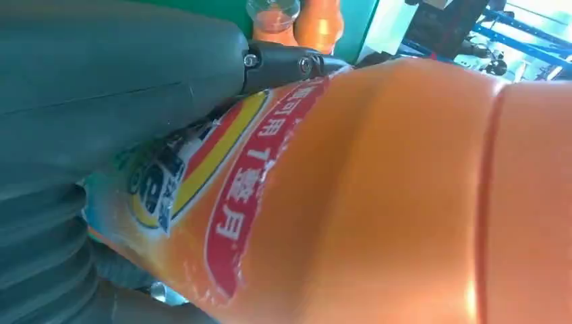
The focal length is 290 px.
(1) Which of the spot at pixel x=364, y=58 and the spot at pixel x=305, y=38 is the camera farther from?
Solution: The spot at pixel x=364, y=58.
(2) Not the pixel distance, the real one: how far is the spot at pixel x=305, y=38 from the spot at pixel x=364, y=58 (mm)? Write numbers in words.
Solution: Four hundred seventy-nine millimetres.
